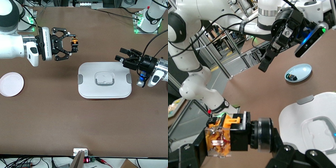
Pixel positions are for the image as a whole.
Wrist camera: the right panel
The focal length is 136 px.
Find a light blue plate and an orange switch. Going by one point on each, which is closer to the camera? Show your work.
Light blue plate: pixel (302, 70), depth ≈ 92.5 cm
Orange switch: pixel (223, 136), depth ≈ 12.4 cm
Depths: 12.4 < 92.5
Closer: orange switch
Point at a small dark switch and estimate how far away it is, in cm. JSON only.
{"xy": [290, 76], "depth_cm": 91.2}
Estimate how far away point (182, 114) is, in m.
1.553
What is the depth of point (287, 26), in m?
0.317
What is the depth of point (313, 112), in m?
0.459
